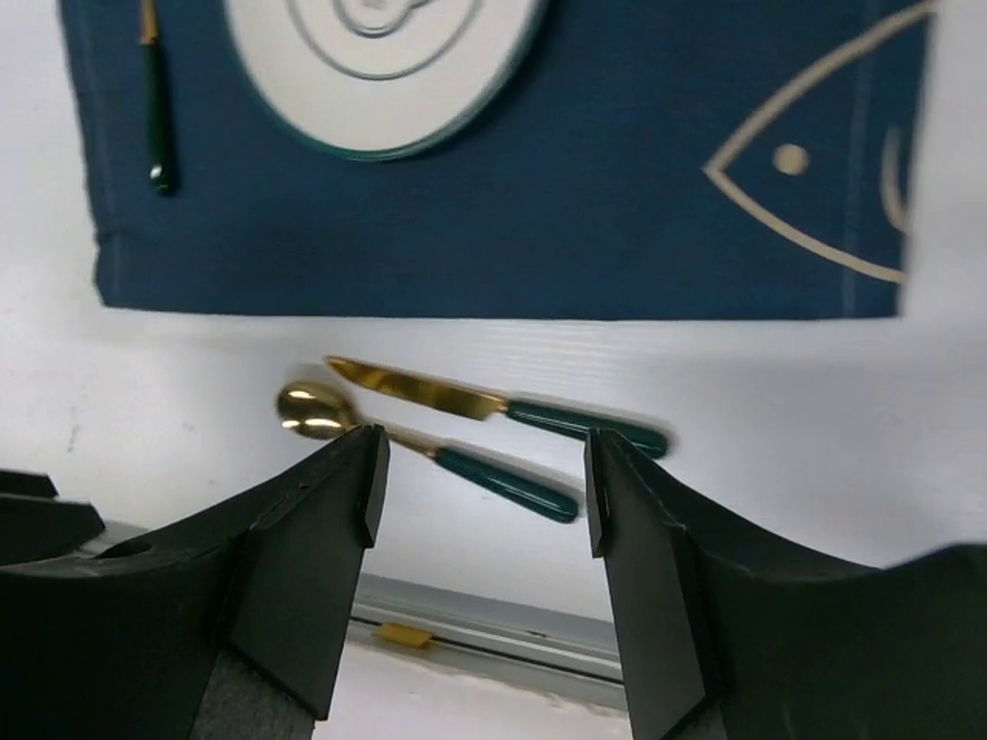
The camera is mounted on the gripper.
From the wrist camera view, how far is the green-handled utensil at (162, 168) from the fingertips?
12.7 in

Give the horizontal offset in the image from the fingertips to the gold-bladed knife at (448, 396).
1.0 in left

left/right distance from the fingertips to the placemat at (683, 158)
3.1 in right

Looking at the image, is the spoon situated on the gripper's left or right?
Left

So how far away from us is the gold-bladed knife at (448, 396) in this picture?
12.7 in

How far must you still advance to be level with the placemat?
5.9 in

